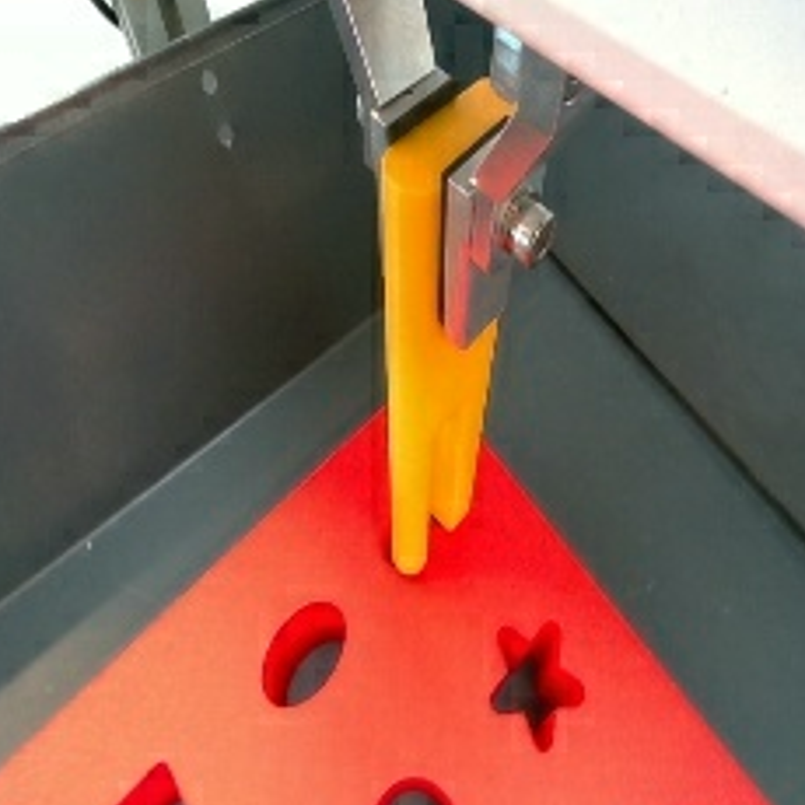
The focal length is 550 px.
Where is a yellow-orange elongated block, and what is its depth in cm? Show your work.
Location: (439, 390)
Edge pixels: (419, 573), (448, 105)
Span in pixels = √((448 − 419)² + (573 − 105)²) = 469 px
Actual span ≈ 14.9 cm
Depth = focal length × actual span / span in pixels = 550 × 14.9 / 469 = 17.5 cm
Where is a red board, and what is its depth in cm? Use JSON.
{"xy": [421, 663], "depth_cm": 22.2}
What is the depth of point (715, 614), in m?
0.280
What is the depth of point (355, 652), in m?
0.223
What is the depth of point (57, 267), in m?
0.236
